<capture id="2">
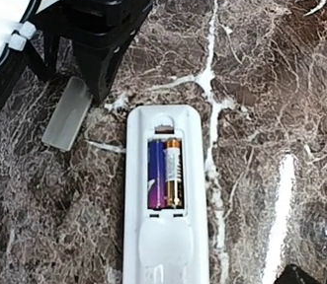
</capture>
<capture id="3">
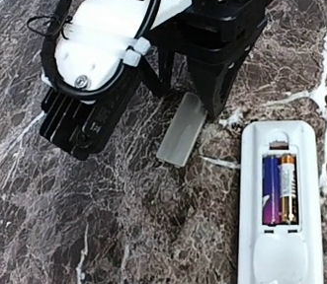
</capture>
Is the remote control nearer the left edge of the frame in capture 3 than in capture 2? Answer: no
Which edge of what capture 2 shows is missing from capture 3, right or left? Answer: right
